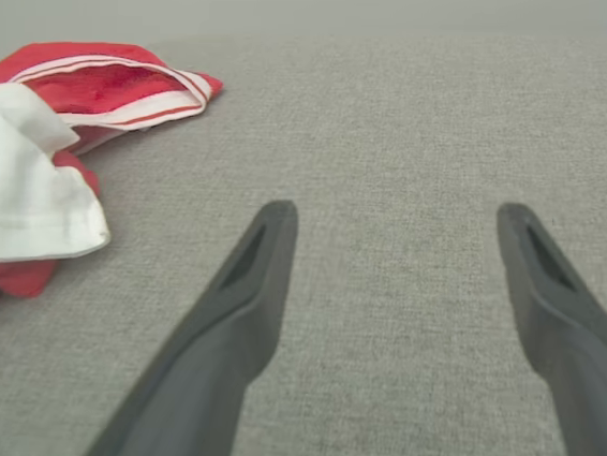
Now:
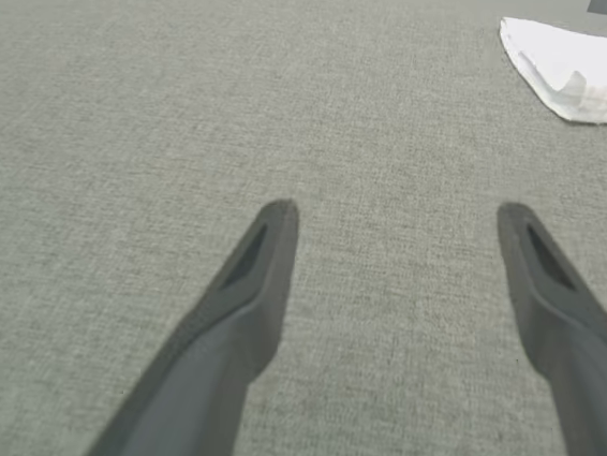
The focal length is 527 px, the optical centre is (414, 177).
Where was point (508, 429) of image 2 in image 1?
[545, 449]
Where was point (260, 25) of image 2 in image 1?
[292, 91]
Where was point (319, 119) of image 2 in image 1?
[351, 174]
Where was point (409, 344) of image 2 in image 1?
[447, 377]
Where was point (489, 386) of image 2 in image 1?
[524, 410]
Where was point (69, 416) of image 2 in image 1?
out of view
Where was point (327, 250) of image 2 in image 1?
[367, 296]
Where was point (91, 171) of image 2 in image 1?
[157, 244]
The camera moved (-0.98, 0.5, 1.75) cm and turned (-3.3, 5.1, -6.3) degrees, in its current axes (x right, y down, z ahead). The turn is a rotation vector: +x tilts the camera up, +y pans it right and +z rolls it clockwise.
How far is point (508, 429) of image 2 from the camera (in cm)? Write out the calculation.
In image 1: (545, 449)
Lens distortion: small
Corrected for the turn = (545, 449) rotated by (3.3, -5.1, 6.3) degrees = (466, 417)
Disparity in x = 466 − 508 = -42 px
Pixels from centre = 466 − 414 = 52 px
Depth = (focal length × move right − pixels from centre × move ahead) ÷ disparity = (527 × (-0.98) − 52 × 1.75) ÷ (-42) = (-516.46 − 91) ÷ (-42) = -607.46 ÷ (-42) = 14.5 cm
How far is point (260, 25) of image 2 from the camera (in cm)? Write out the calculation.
In image 1: (292, 91)
Lens distortion: small
Corrected for the turn = (292, 91) rotated by (3.3, -5.1, 6.3) degrees = (252, 41)
Disparity in y = 41 − 25 = 16 px
Pixels from centre = 41 − 177 = -136 px
Depth = (focal length × move down − pixels from centre × move ahead) ÷ disparity = (527 × 0.5 − (-136) × 1.75) ÷ 16 = (263.5 − (-238)) ÷ 16 = 501.5 ÷ 16 = 31.3 cm
